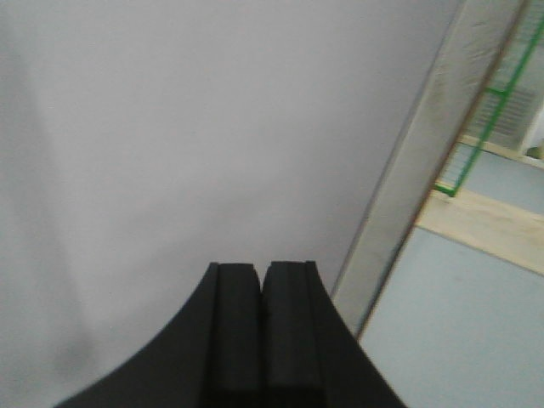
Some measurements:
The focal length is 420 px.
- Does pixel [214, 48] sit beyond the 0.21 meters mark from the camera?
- Yes.
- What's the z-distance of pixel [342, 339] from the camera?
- I'd say 8.3 centimeters.
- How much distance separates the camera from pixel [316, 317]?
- About 9.0 centimeters from the camera.
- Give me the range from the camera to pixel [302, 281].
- 10.1 centimeters.
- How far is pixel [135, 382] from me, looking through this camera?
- Pixel [135, 382] sits about 6.7 centimeters away.
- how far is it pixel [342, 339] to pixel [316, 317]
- Just about 0.8 centimeters.
